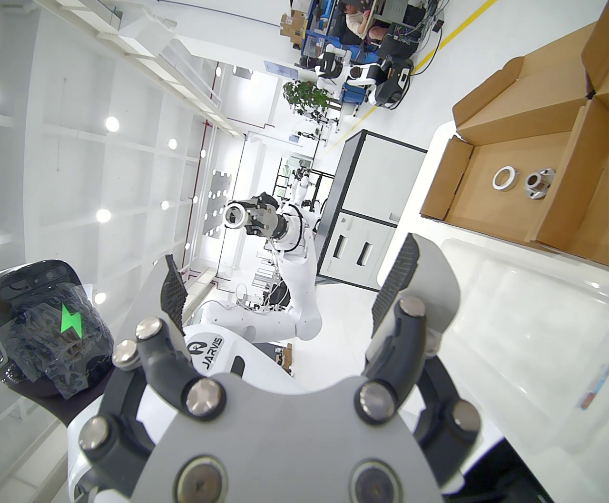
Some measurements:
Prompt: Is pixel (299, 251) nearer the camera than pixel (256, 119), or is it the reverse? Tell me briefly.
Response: Pixel (299, 251) is closer to the camera.

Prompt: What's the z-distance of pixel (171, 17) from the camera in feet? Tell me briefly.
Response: 10.4 feet, roughly.

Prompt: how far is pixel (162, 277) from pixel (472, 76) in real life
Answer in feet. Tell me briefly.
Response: Close to 8.4 feet.

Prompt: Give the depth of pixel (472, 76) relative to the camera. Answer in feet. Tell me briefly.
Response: Depth: 5.4 feet.

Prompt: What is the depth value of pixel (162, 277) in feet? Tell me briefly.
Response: Depth: 0.3 feet.

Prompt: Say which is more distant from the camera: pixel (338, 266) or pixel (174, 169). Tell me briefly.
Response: Pixel (174, 169), by depth.

